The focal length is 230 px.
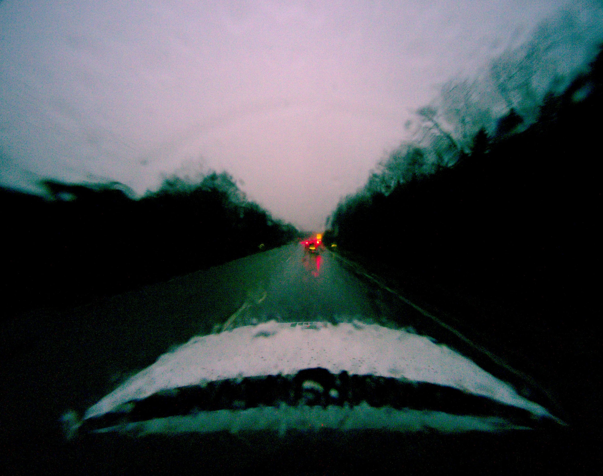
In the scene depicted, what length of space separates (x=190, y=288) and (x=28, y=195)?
10306 mm

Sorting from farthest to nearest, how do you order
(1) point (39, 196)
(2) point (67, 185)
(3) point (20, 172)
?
(2) point (67, 185) → (1) point (39, 196) → (3) point (20, 172)

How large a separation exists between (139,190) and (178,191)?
282 centimetres

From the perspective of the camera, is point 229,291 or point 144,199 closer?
point 229,291

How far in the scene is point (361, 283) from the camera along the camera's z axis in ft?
24.2

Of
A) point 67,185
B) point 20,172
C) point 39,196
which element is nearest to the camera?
point 20,172

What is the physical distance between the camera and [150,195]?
17.5 metres

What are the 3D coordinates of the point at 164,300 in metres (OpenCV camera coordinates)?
(-3.67, 1.63, 5.87)

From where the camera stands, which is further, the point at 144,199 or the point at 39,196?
the point at 144,199

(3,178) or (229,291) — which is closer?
(229,291)

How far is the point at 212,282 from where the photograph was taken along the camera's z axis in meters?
7.80

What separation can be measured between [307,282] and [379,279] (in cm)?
274

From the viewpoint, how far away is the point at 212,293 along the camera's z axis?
6378 mm

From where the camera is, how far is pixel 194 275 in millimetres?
9706

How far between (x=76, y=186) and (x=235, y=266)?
1103cm

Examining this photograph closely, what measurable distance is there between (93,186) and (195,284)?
12471 mm

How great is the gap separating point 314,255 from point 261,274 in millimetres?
13828

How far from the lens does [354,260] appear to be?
49.1 ft

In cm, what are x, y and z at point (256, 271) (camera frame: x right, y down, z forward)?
(-230, 159, 1054)

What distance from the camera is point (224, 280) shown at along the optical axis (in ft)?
27.3

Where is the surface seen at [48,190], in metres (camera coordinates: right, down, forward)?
(-12.92, -2.29, 11.33)

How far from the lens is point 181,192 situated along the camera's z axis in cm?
1936

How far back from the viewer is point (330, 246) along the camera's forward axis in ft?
95.2
